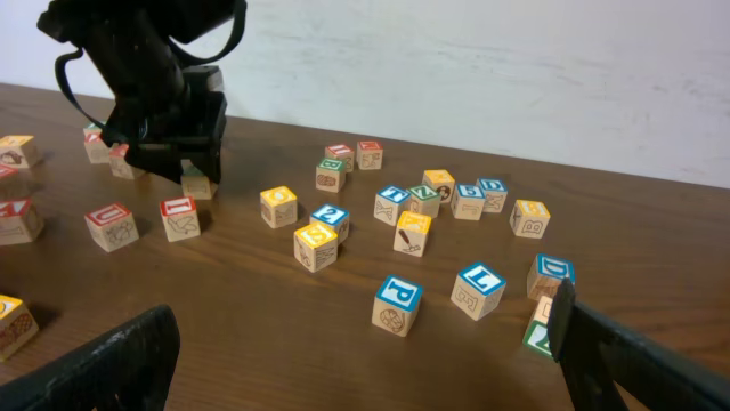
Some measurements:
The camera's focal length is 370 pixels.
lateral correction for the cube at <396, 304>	right
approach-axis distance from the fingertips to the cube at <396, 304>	5.9 inches
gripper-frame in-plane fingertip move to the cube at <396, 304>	1.0 inches to the right, 4.5 inches down
